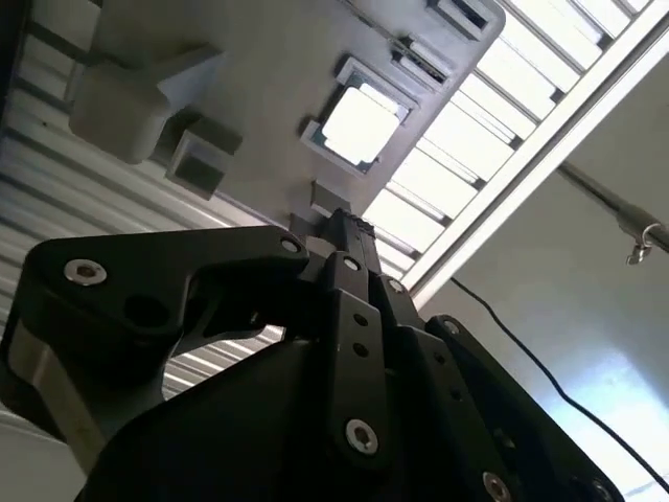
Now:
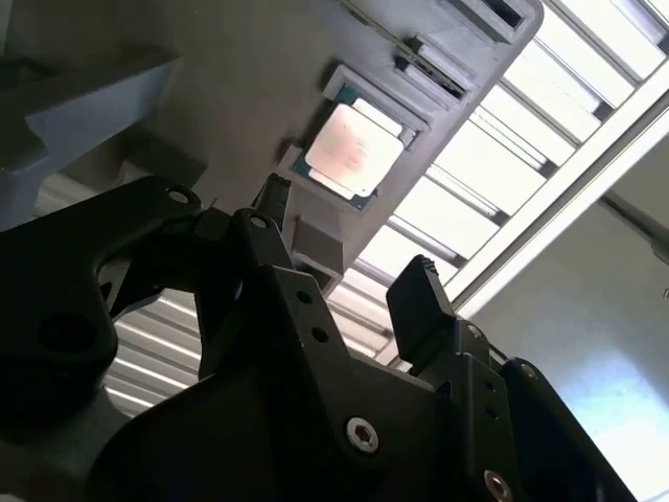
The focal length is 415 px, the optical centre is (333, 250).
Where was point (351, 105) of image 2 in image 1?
[359, 88]
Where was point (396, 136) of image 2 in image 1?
[393, 113]
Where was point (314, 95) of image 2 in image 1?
[329, 81]
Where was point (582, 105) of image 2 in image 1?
[540, 90]
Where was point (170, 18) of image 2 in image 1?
[220, 21]
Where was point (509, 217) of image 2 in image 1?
[485, 182]
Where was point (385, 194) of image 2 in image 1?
[385, 160]
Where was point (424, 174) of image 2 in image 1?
[416, 145]
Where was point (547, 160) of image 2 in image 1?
[514, 135]
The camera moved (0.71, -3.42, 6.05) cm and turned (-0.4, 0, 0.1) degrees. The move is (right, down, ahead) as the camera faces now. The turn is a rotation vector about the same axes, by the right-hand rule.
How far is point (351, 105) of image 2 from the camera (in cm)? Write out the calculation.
Same point in image 1: (359, 88)
Lens distortion: small
Corrected for the turn = (359, 88) rotated by (0.4, 0, -0.1) degrees = (359, 85)
Parallax in y = 85 - 105 = -20 px
Pixels from centre = 85 - 250 = -165 px
Depth = (focal length * move down - pixels from centre * move ahead) / parallax = (415 * (-3.42) - (-165) * 6.05) / (-20) = (-1419.3 - (-998.25)) / (-20) = -421.05 / (-20) = 21.1 cm
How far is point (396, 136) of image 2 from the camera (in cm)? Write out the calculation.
Same point in image 1: (393, 113)
Lens distortion: small
Corrected for the turn = (393, 113) rotated by (0.4, 0, -0.1) degrees = (393, 110)
Parallax in y = 110 - 136 = -26 px
Pixels from centre = 110 - 250 = -140 px
Depth = (focal length * move down - pixels from centre * move ahead) / parallax = (415 * (-3.42) - (-140) * 6.05) / (-26) = (-1419.3 - (-847)) / (-26) = -572.3 / (-26) = 22.0 cm
